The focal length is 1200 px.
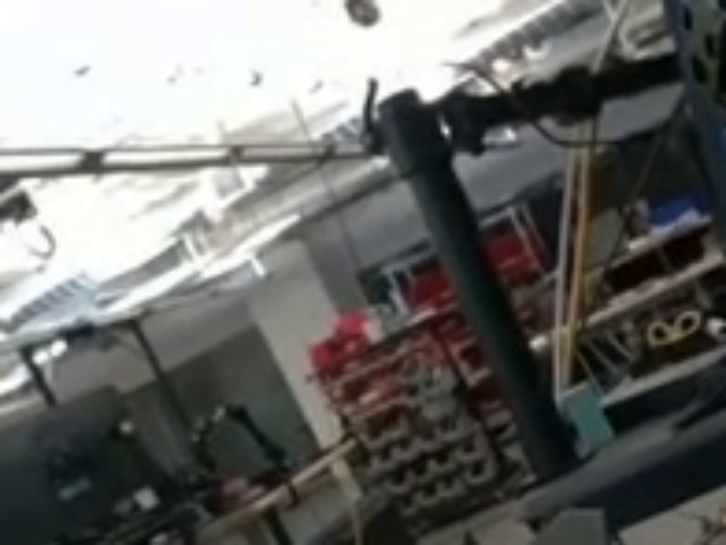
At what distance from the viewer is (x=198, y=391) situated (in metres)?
5.085

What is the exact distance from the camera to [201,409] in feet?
16.596

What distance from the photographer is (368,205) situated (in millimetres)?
5161

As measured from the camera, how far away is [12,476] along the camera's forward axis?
5040 mm

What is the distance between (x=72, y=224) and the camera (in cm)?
520.8

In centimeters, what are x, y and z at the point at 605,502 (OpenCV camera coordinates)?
(22.7, 21.4, 109.1)

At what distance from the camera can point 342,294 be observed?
5.158 metres

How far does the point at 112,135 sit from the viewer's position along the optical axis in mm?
4902

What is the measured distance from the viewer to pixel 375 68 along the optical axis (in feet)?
16.277

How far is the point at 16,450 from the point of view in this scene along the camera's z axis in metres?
5.063
